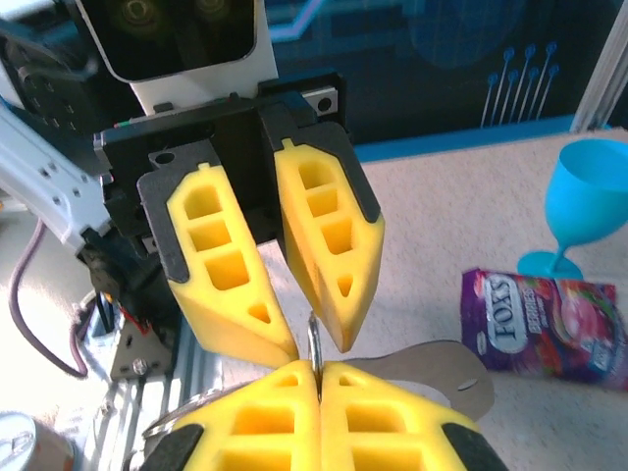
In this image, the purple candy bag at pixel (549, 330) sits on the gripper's right.
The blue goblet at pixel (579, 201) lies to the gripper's right.
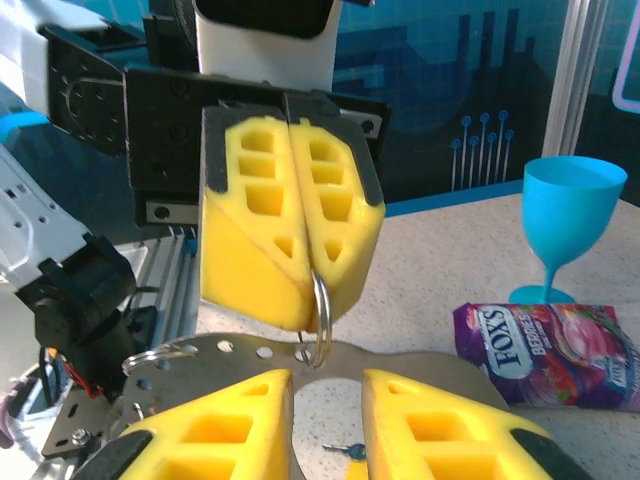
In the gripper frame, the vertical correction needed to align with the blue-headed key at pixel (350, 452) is 22.6 cm down.
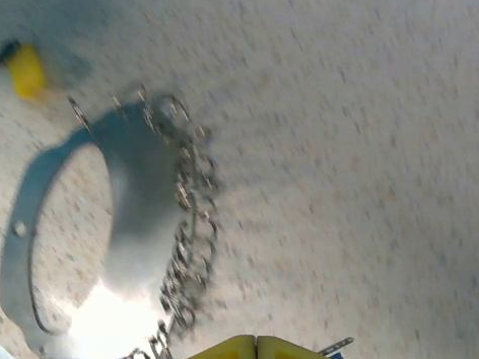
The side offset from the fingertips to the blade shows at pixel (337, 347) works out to 4.2 cm to the right.
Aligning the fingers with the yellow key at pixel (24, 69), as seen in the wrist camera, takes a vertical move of 4.1 cm up.
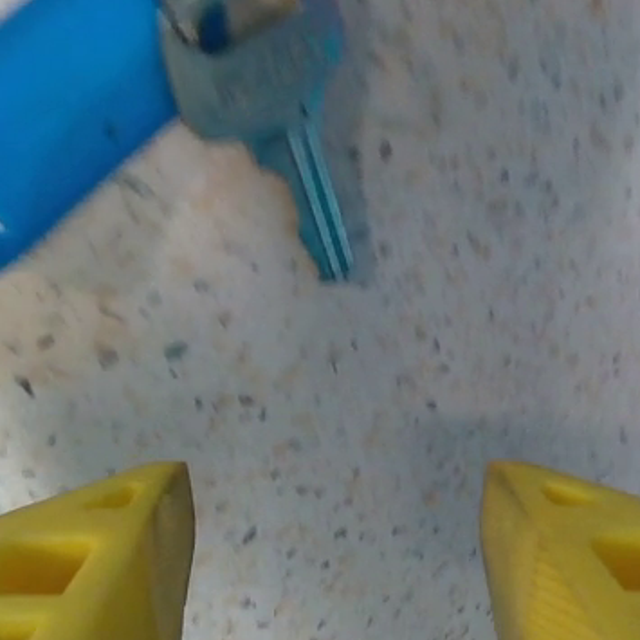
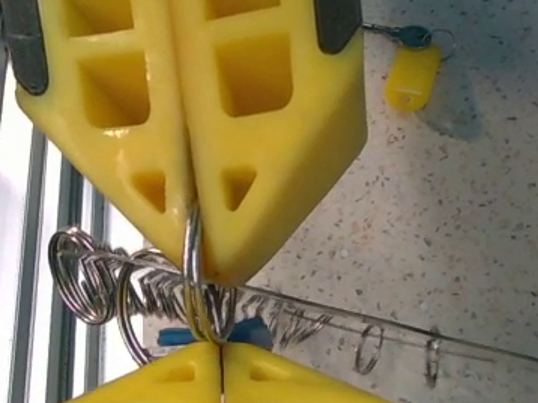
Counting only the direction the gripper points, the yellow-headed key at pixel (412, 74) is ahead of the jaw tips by 21.6 cm.
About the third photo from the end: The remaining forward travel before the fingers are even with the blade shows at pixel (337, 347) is 8.5 cm.
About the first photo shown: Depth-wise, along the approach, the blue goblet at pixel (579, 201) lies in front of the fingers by 26.6 cm.
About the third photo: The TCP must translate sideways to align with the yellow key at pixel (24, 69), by 15.0 cm to the left.
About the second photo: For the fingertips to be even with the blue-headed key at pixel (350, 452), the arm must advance 14.5 cm.
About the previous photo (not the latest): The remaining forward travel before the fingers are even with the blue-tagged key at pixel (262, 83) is 1.7 cm.
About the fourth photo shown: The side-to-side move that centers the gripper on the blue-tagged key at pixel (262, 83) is 0.9 cm to the left.
